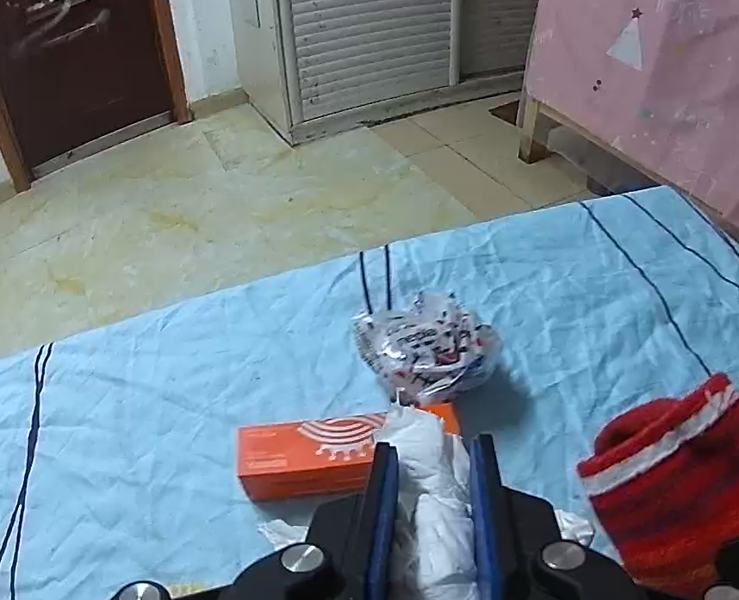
Question: Of the surface at x=732, y=481 and the crumpled printed wrapper at x=429, y=347, which has the smaller depth?
Answer: The nearer one is the surface at x=732, y=481.

Question: What depth does the camera see the table at x=111, y=429 at?
Answer: Roughly 243 millimeters from the viewpoint.

Question: Seen from the camera, which is farther off, the crumpled white tissue at x=440, y=566 or the orange box at x=317, y=459?
Answer: The orange box.

Question: checking depth order, the surface at x=729, y=108 or the surface at x=524, y=318 nearer the camera?
Answer: I'd say the surface at x=524, y=318.

Question: Camera distance of the surface at x=430, y=101?
Answer: The surface at x=430, y=101 sits about 2141 millimeters away.

Question: Determine the distance from the orange box at x=317, y=459 to the crumpled printed wrapper at x=429, y=347.
Answer: Around 73 millimeters, point to point.

Question: Check whether the distance from the camera to the surface at x=437, y=510 is below 60 millimeters. (yes/no)
Answer: No

Question: Find the depth of the surface at x=152, y=359.
Answer: Close to 274 millimeters.

